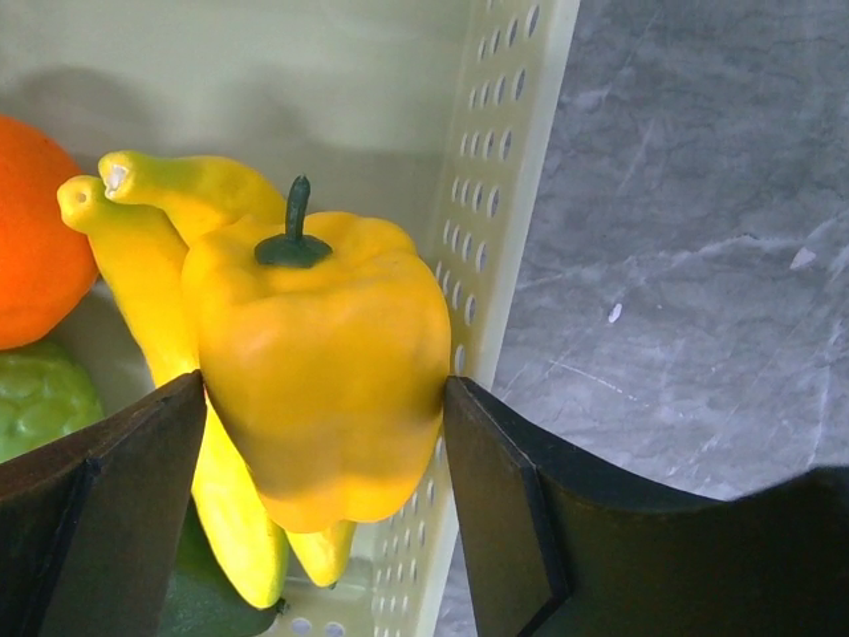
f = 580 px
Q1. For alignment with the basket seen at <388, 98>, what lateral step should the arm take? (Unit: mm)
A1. 21 right

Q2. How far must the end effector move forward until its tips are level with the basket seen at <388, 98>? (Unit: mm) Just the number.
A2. 116

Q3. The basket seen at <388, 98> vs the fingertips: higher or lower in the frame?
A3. higher

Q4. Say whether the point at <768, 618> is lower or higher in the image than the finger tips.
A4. lower

